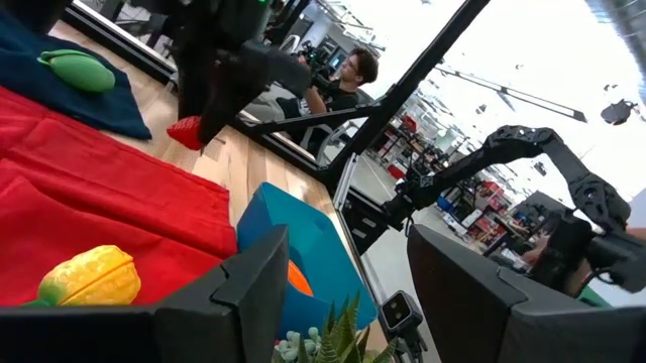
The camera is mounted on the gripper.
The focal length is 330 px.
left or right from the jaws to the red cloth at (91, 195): left
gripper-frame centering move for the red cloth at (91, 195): left 22 centimeters, then down 6 centimeters
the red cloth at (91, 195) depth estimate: 30 centimeters
